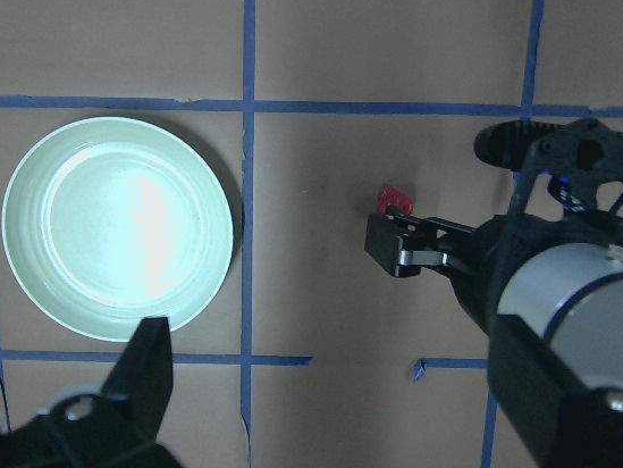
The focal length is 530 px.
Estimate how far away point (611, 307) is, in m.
0.221
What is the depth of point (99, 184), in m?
0.465
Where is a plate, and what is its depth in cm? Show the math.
Position in the image: (118, 227)
Endpoints: (6, 252), (228, 202)
Span in pixels = √((228 − 6)² + (252 − 202)²) = 228 px
Real span ≈ 19.8 cm
Depth = focal length × real span / span in pixels = 530 × 19.8 / 228 = 46.0 cm
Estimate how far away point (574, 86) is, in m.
0.450
